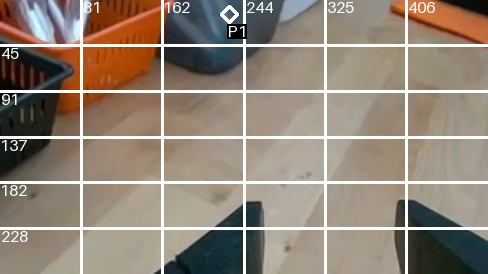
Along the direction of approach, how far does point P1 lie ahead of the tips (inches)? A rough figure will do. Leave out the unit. 10
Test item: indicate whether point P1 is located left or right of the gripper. left
